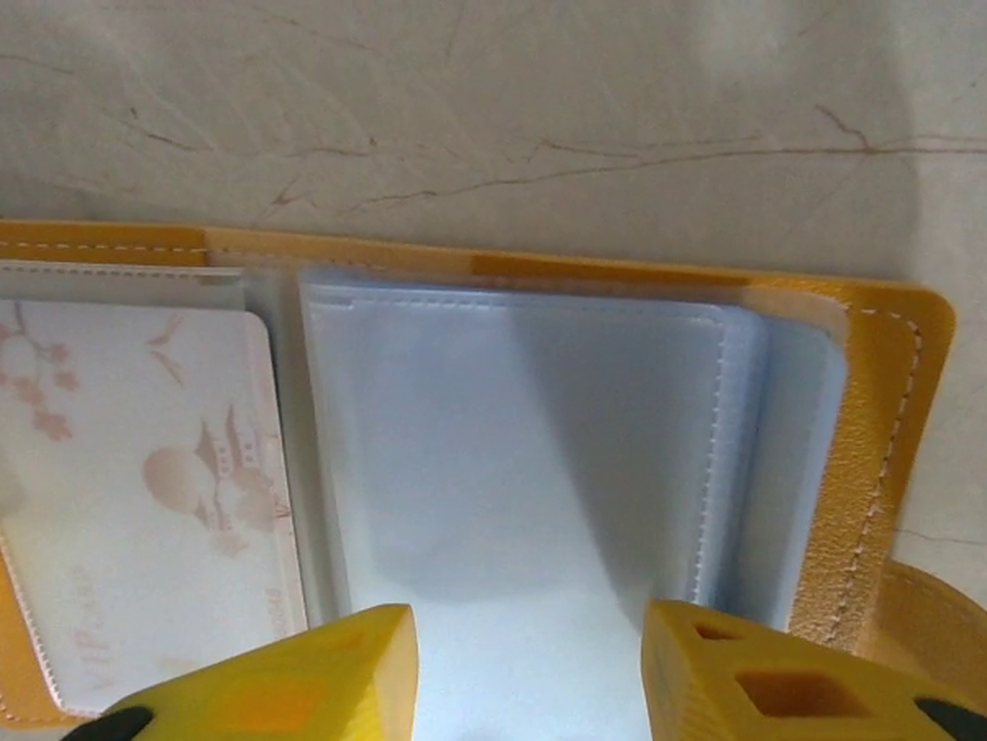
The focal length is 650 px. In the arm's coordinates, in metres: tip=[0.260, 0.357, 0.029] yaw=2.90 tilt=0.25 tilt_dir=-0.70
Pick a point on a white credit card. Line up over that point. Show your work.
White credit card: pixel (148, 536)
Spot straight below the gripper: (538, 602)
Gap right in the picture ≈ -0.072 m
Gap up in the picture ≈ 0.002 m
Picture right, in the arm's axes = (cos(yaw), sin(yaw)) = (cos(2.90), sin(2.90)) = (-0.971, 0.239)
Picture up, in the arm's axes = (-sin(yaw), cos(yaw)) = (-0.239, -0.971)
Move = gap right * picture right + gap up * picture up = -0.072 * (-0.971, 0.239) + 0.002 * (-0.239, -0.971) = (0.069, -0.019) m
New position = tip + move = (0.260, 0.357) + (0.069, -0.019) = (0.329, 0.338) m
Length of the move = sqrt(0.069^2 + (-0.019)^2) = 0.072 m
Lined up already (within 0.02 m)? 0.072 >= 0.02, so no
